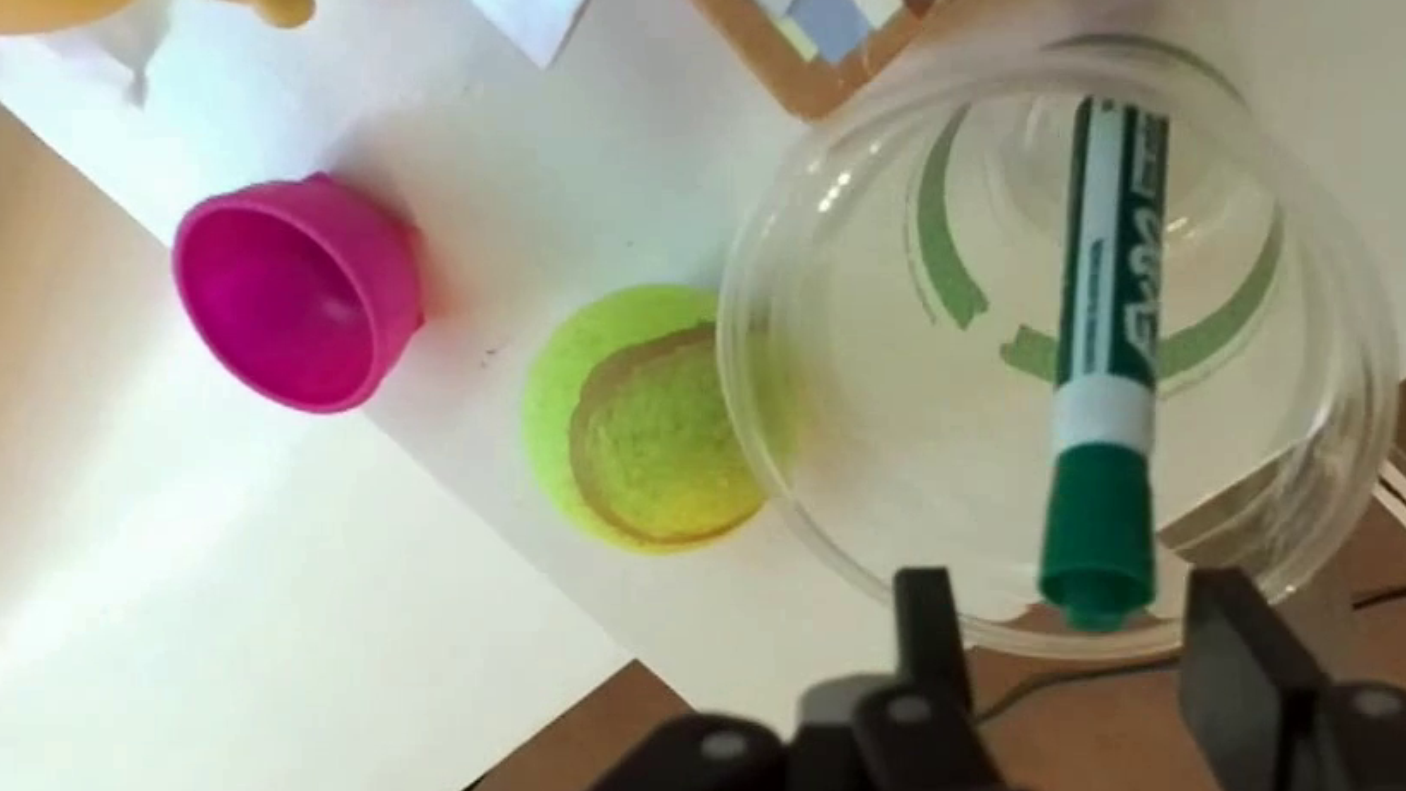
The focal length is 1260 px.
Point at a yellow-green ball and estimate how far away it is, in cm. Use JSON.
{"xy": [638, 465], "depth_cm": 26.7}
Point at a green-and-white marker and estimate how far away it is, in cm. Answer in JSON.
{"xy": [1094, 560], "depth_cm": 17.4}
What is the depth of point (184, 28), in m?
0.308
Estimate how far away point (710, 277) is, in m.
0.301
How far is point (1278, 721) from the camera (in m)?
0.133
